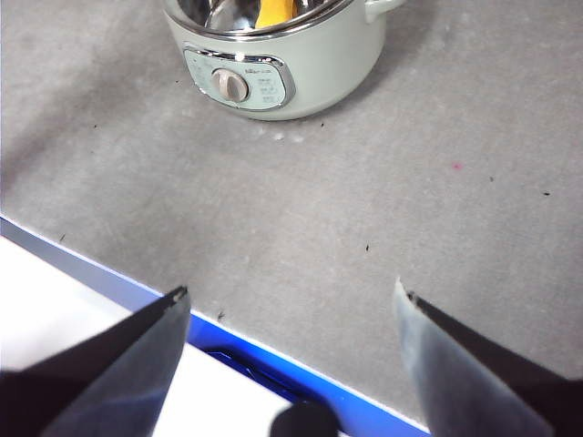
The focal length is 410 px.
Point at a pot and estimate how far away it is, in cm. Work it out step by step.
Position in the image: (310, 74)
Edge pixels: (185, 60), (377, 60)
Size in pixels = 377 - 185 = 192 px
Physical size: about 21.3 cm
Distance from the camera = focal length * physical size / size in pixels = 410 * 21.3 / 192 = 45.5 cm
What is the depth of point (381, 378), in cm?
36.4
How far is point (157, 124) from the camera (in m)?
0.525
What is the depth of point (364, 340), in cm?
37.9
